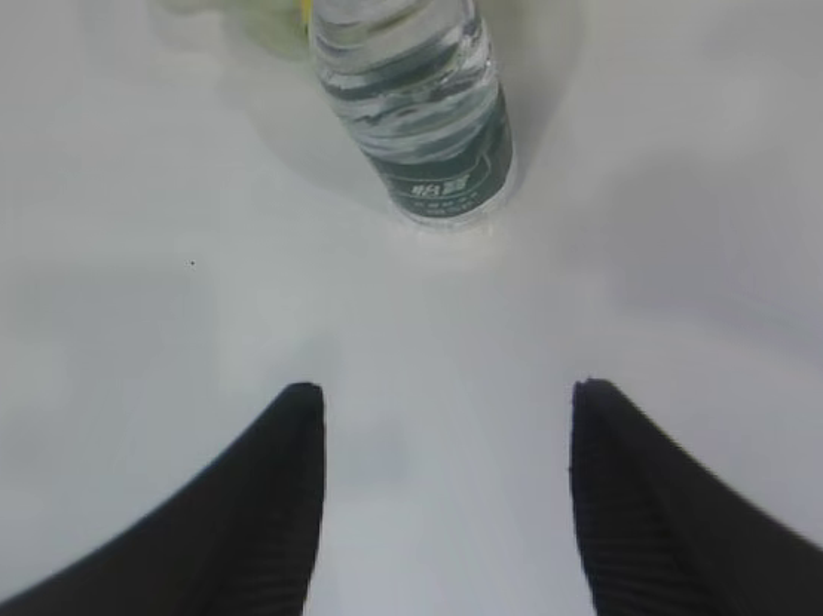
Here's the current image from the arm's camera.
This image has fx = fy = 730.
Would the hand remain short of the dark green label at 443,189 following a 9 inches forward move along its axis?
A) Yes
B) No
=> B)
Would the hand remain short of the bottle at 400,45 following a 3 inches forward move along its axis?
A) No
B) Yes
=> B)
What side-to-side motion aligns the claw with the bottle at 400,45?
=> Left: 1.3 centimeters.
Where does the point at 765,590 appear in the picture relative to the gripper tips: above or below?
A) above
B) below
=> B)
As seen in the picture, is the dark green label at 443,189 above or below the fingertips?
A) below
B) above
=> B)
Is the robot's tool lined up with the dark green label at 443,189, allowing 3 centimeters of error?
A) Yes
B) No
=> A)
